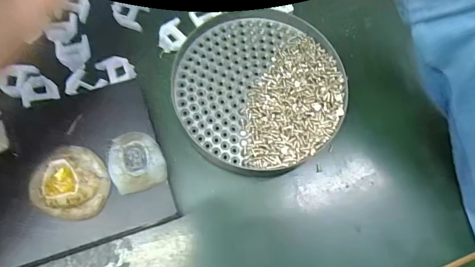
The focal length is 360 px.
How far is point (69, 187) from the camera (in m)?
0.20
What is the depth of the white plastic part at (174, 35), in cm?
25.9
